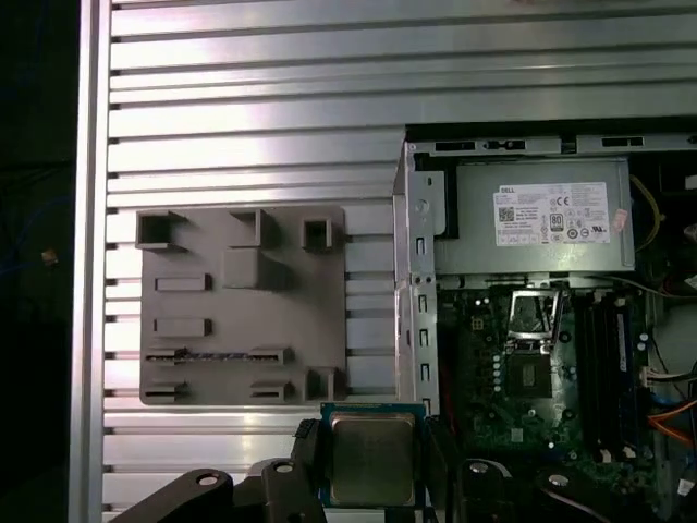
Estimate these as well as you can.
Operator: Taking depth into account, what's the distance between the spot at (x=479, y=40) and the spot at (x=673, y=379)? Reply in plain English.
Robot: The real-world distance between the spot at (x=479, y=40) and the spot at (x=673, y=379) is approximately 0.389 m.
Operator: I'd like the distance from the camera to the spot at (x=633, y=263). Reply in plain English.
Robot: The spot at (x=633, y=263) has a depth from the camera of 0.291 m.
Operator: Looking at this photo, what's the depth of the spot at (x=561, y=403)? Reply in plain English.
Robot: The spot at (x=561, y=403) sits 0.421 m from the camera.
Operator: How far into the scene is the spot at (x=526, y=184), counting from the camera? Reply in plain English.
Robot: The range from the camera to the spot at (x=526, y=184) is 0.297 m.
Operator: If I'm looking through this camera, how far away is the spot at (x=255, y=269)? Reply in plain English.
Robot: The camera sees the spot at (x=255, y=269) at a depth of 0.315 m.
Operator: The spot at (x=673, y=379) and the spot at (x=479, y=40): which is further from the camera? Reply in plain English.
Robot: When the spot at (x=673, y=379) and the spot at (x=479, y=40) are compared by camera distance, the farther is the spot at (x=479, y=40).
